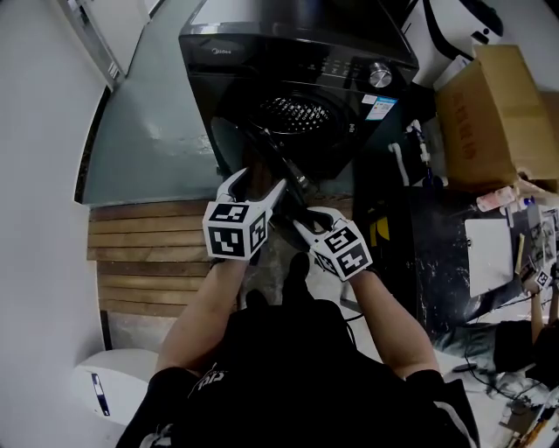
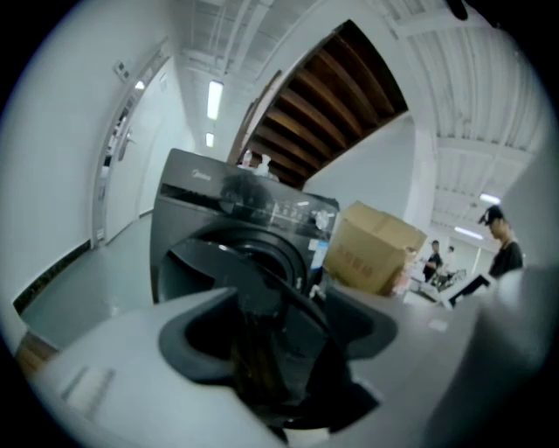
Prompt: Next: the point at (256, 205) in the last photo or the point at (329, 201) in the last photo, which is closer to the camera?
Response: the point at (256, 205) in the last photo

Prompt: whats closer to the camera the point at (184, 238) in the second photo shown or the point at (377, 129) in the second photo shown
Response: the point at (184, 238) in the second photo shown

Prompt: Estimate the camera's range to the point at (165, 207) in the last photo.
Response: 25.7 centimeters

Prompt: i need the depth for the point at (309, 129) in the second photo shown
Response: 149.8 centimeters

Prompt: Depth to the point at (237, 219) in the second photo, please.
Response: 32.9 centimeters

